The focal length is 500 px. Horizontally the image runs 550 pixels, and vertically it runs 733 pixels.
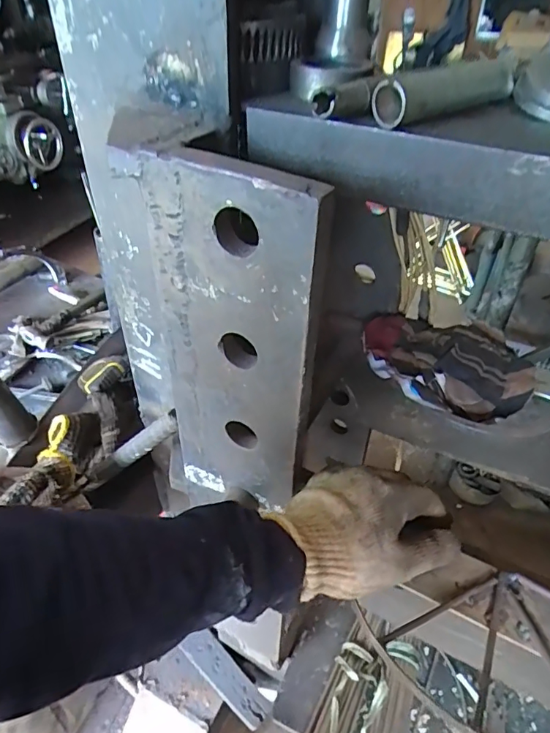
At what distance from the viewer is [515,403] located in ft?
1.80

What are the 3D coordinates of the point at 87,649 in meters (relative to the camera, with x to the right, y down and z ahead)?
(-0.109, 0.165, 0.289)

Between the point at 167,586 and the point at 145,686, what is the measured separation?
31.94 inches

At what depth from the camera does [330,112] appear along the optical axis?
1.032ft

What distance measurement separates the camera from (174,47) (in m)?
0.34

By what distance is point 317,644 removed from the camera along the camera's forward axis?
86.5 centimetres

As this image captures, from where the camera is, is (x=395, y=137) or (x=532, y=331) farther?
(x=532, y=331)

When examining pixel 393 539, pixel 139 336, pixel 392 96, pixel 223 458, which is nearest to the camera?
pixel 392 96

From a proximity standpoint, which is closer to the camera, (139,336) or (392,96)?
(392,96)

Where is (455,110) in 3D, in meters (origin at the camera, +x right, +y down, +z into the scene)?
(0.121, -0.171, 0.332)

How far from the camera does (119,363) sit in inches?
27.24

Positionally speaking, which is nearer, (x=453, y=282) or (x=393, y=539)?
(x=393, y=539)

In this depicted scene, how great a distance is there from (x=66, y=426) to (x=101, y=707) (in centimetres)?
88.0

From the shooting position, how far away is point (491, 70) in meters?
0.34

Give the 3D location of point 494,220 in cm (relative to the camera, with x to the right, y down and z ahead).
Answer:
(13.7, -9.1, 31.0)

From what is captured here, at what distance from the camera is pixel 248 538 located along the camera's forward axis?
332 mm

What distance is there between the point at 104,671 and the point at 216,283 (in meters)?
0.25

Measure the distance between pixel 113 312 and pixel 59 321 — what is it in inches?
3.38

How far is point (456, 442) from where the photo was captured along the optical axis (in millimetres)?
680

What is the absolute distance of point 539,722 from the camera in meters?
0.78

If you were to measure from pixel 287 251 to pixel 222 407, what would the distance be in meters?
0.17

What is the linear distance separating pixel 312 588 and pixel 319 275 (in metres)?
0.21

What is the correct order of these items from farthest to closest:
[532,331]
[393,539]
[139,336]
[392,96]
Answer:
[532,331]
[139,336]
[393,539]
[392,96]
